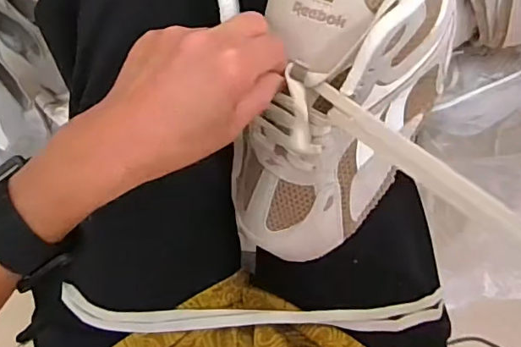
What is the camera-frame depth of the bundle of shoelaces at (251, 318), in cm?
39.9
